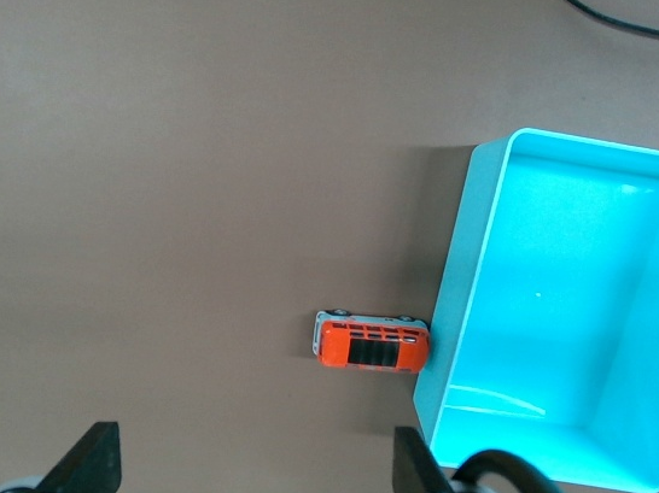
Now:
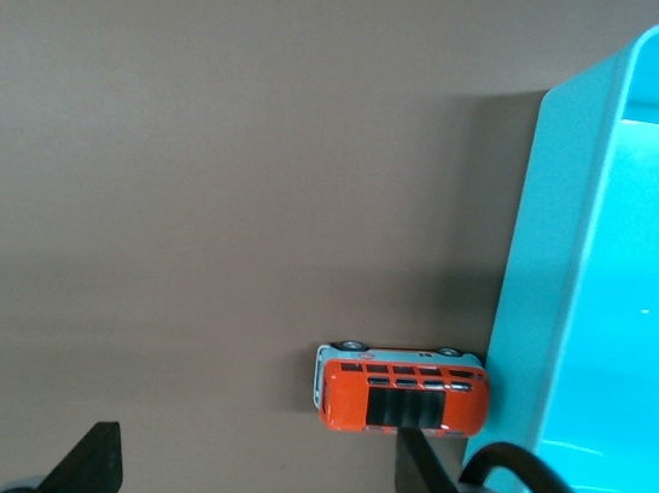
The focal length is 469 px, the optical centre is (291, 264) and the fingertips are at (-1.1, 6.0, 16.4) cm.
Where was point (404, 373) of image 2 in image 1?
[373, 330]
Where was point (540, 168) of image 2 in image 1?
[468, 197]
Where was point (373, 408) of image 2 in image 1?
[352, 352]
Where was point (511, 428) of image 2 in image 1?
[439, 367]
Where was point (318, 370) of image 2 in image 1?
[316, 328]
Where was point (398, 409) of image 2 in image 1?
[369, 353]
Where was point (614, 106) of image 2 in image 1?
[499, 171]
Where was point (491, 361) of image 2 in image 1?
[433, 325]
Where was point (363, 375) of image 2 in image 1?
[347, 331]
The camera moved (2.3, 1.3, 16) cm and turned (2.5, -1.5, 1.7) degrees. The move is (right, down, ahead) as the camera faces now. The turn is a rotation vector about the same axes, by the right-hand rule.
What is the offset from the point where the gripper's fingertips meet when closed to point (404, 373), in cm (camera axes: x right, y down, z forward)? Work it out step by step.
In image 1: (373, 330)
Lens distortion: small
With the camera's turn undone = (373, 330) rotated by (-2.5, 1.5, -1.7) degrees = (389, 349)
Parallax in y = 349 − 373 = -24 px
Pixels from centre = 349 − 264 = 85 px
Depth = (focal length × move down − pixels from centre × move ahead) / parallax = (469 × 1.3 − 85 × 16) / (-24) = (609.7 − 1360) / (-24) = -750.3 / (-24) = 31.3 cm
Right of the camera = (x − centre x) × depth / focal length = (404 − 291) × 31.3 / 469 = 7.5 cm
Down from the camera = (y − centre y) × depth / focal length = (373 − 264) × 31.3 / 469 = 7.3 cm
Offset = (right, down, depth) − fingertips = (7.5, 7.3, 31.3) − (-1.1, 6.0, 16.4) = (8.6, 1.3, 14.9) cm
If I closed now, would that point be between the fingertips? no
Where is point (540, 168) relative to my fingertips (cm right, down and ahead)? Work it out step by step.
In image 1: (468, 197)
Lens distortion: small
With the camera's turn undone = (468, 197) rotated by (-2.5, 1.5, -1.7) degrees = (479, 212)
Parallax in x = 479 − 540 = -61 px
Pixels from centre = 479 − 291 = 188 px
Depth = (focal length × move right − pixels from centre × move ahead) / parallax = (469 × 2.3 − 188 × 16) / (-61) = (1078.7 − 3008) / (-61) = -1929.3 / (-61) = 31.6 cm
Right of the camera ≈ 16.9 cm
Down from the camera ≈ -6.6 cm
Offset = (right, down, depth) − fingertips = (16.9, -6.6, 31.6) − (-1.1, 6.0, 16.4) = (18.0, -12.6, 15.2) cm
If I closed now, would that point be between the fingertips? no
